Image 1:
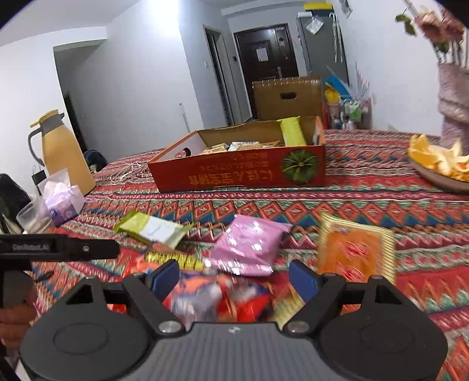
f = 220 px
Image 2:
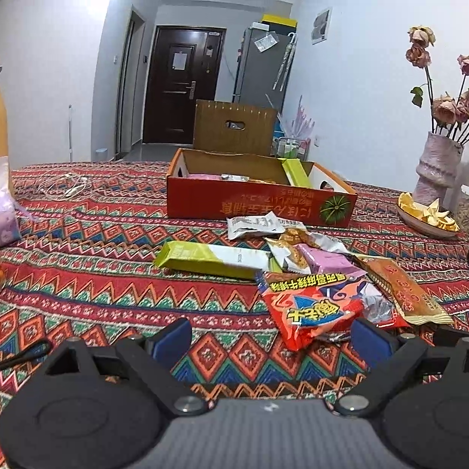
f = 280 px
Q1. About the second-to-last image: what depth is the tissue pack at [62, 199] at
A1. 42.8 centimeters

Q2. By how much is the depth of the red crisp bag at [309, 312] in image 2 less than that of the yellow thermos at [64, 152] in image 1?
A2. 24.5 centimeters

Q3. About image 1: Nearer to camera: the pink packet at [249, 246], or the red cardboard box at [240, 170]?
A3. the pink packet

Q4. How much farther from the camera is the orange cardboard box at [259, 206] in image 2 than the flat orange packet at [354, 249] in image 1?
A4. 26.8 centimeters

